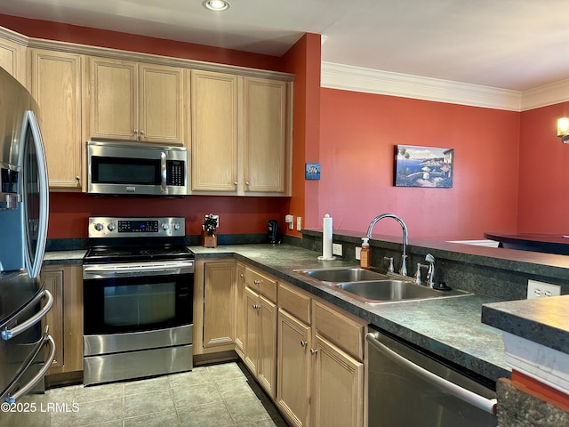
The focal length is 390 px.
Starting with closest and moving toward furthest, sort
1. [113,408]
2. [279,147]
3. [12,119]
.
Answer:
[12,119], [113,408], [279,147]

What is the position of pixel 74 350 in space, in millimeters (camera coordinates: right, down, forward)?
(-1469, 953, 2711)

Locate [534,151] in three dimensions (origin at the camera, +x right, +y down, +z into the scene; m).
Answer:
(3.14, -0.77, 4.86)

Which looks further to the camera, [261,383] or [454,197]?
[454,197]

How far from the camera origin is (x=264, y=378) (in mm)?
2471

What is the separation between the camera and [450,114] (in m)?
4.68

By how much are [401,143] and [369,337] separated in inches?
136

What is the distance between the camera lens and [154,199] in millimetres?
3402

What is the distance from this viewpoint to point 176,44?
341cm

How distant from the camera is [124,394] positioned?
2.60 metres

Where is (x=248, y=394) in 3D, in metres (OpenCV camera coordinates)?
(-0.24, 1.22, 2.63)

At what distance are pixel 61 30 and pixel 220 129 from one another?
143cm

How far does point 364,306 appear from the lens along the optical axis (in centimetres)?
145

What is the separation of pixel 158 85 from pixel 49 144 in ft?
3.02

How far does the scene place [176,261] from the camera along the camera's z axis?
2873mm

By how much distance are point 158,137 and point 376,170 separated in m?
2.38

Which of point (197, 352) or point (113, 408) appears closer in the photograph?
point (113, 408)

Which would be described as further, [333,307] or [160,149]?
[160,149]

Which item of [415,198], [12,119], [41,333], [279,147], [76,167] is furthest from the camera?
[415,198]

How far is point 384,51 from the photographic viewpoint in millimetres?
3645

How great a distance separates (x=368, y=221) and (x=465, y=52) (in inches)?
75.2

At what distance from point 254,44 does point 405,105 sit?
1965 mm

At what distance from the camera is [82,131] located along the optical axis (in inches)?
115
